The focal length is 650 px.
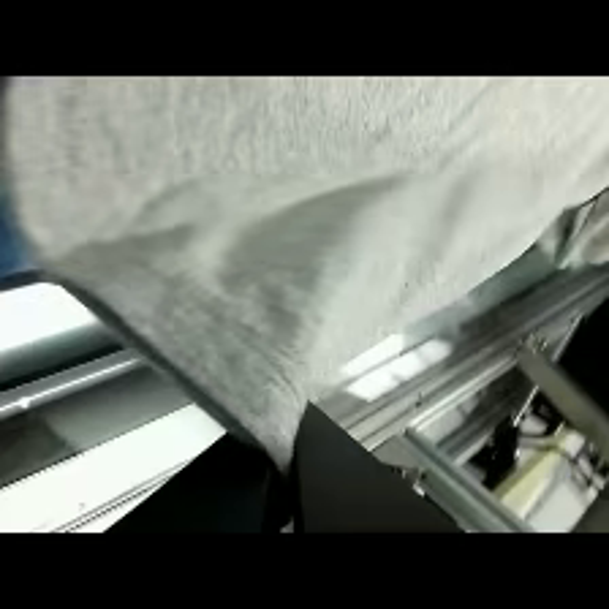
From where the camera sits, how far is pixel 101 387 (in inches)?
8.91

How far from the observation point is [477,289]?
42.8 cm

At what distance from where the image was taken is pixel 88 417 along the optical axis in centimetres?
23.0

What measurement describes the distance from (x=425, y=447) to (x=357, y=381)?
7.2 centimetres

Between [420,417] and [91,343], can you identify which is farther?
[420,417]

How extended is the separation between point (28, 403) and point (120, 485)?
69 millimetres

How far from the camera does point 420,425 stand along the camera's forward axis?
45.0 cm

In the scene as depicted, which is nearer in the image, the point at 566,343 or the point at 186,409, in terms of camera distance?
the point at 186,409

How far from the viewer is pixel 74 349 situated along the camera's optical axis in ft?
0.69

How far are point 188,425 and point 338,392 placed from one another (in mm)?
126

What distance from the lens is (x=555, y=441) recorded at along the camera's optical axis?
29.71 inches

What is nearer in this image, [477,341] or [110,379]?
[110,379]

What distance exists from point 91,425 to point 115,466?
0.091 ft

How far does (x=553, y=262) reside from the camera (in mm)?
516

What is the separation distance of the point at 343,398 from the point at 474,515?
10.4 cm

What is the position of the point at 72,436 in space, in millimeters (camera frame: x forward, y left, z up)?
(228, 74, -42)

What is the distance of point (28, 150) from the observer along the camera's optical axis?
145 mm

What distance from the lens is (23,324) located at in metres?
0.19

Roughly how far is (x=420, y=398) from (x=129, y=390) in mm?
268

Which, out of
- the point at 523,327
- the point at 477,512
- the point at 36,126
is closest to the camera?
the point at 36,126

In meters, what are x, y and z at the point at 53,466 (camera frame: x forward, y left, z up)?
(0.228, 0.081, -0.053)

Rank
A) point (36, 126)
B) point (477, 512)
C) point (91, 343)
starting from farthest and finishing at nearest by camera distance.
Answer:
point (477, 512) > point (91, 343) > point (36, 126)

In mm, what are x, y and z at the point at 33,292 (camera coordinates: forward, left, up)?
(186, 71, 7)
